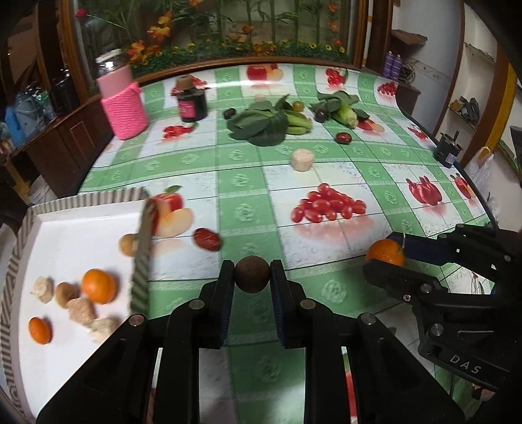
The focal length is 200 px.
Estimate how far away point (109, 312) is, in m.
0.135
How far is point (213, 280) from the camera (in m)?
0.167
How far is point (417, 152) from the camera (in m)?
0.298
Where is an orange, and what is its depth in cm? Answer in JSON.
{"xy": [98, 284], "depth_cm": 12.7}
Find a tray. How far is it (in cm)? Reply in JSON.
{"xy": [85, 239], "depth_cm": 17.9}
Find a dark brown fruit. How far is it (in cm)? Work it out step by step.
Position in the image: (253, 270)
Edges: (252, 255), (252, 293)
Size in pixels = 293 - 255 = 38 px
Actual size ≈ 2.3 cm
Depth = focal length · actual size / size in pixels = 200 · 2.3 / 38 = 12.1 cm
